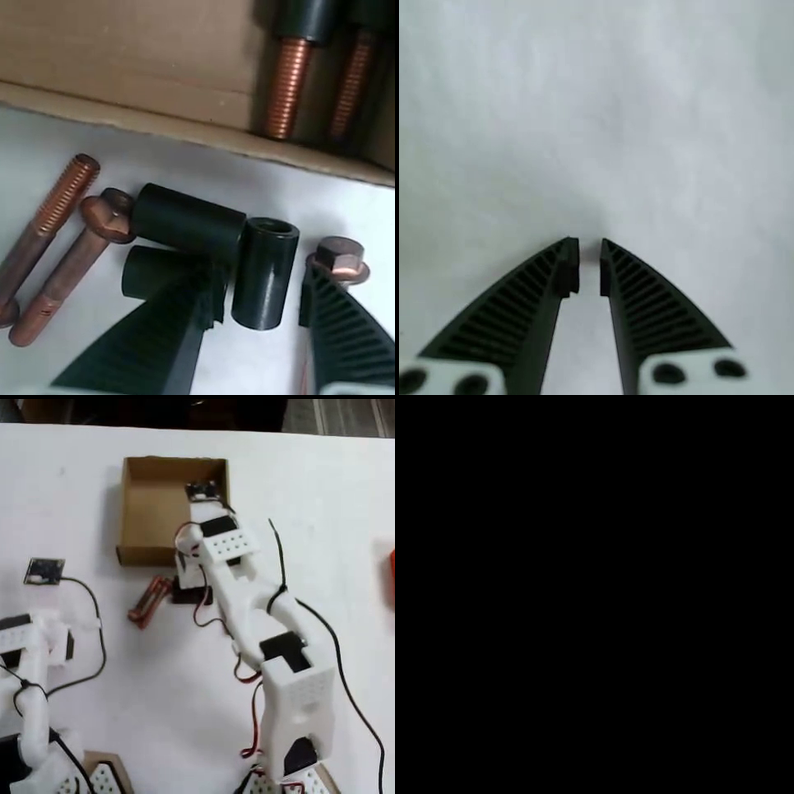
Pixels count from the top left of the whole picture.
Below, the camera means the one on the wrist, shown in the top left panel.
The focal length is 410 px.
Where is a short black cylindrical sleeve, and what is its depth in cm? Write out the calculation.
Location: (265, 270)
Edge pixels: (250, 328), (274, 219)
Size in the image = √((274 - 250)² + (328 - 219)²) = 112 px
Physical size ≈ 3.6 cm
Distance from the camera = focal length × physical size / size in the image = 410 × 3.6 / 112 = 13.2 cm
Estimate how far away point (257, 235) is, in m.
0.124
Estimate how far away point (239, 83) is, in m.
0.126
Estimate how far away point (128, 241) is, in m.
0.135
